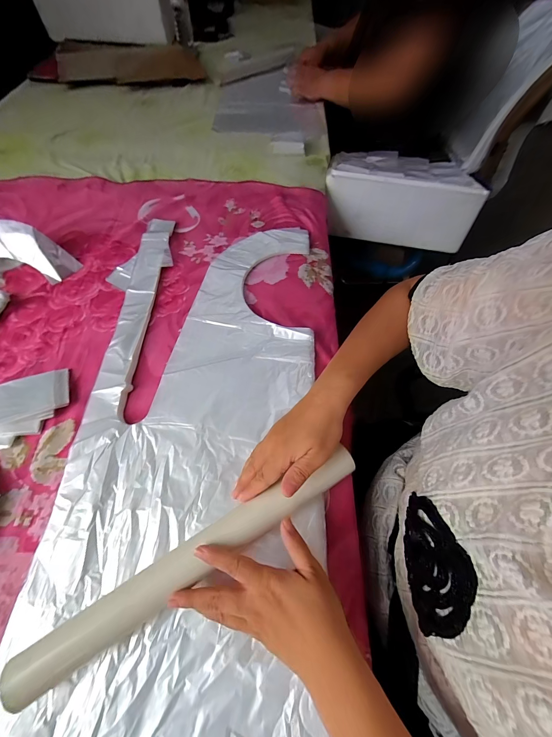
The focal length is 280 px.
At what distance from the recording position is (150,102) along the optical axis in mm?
796

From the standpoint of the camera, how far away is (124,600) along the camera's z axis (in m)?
0.265

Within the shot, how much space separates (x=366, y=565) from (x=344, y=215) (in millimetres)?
712

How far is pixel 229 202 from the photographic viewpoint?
60.5 centimetres

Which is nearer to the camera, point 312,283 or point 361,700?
point 361,700

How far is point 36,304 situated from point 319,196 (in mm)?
590

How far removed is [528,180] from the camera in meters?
1.439

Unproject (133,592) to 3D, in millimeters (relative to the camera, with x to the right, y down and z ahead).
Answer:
(-137, 214, 268)

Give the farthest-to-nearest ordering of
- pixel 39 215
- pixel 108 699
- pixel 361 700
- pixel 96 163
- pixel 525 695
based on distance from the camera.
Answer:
pixel 96 163 > pixel 39 215 > pixel 108 699 > pixel 361 700 > pixel 525 695

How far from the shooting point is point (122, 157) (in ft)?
2.134

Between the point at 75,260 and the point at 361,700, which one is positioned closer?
the point at 361,700

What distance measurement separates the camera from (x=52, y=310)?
18.40 inches

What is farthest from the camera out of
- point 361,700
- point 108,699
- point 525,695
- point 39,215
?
point 39,215

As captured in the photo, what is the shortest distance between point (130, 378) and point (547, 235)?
477mm

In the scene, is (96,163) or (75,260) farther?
(96,163)

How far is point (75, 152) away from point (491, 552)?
993mm

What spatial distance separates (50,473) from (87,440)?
0.056m

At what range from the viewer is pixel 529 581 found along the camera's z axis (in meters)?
0.171

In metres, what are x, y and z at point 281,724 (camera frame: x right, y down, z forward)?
(0.004, 0.314, 0.248)

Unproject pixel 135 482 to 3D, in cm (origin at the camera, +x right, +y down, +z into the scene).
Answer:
(-17.0, 13.7, 34.0)

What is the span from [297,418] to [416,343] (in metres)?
0.166

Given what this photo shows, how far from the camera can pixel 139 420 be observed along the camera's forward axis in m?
0.383

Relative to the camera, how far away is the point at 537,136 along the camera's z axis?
121.6cm
